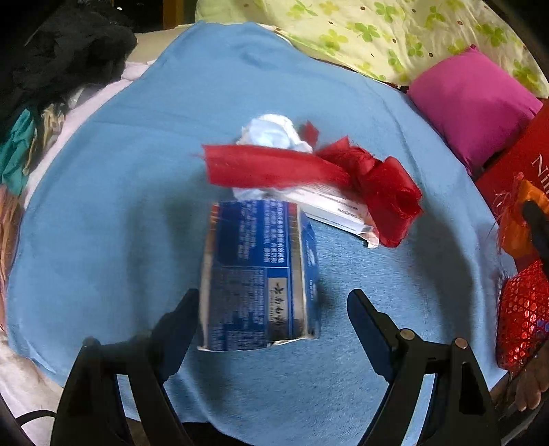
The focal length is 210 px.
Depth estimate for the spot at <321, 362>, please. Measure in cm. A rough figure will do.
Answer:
Looking through the camera, the spot at <321, 362> is about 12 centimeters away.
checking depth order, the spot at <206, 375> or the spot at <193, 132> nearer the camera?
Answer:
Out of the spot at <206, 375> and the spot at <193, 132>, closest to the camera is the spot at <206, 375>.
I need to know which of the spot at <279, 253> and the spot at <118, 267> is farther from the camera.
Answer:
For the spot at <279, 253> versus the spot at <118, 267>, the deeper object is the spot at <118, 267>.
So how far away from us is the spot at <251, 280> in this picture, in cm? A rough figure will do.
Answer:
The depth at the spot at <251, 280> is 10 centimeters.
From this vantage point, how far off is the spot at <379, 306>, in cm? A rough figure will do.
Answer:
Relative to the camera, the spot at <379, 306> sits at a depth of 14 centimeters.
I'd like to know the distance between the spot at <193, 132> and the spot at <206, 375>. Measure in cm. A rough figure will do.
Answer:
distance from the spot at <193, 132> to the spot at <206, 375> is roughly 24 centimeters
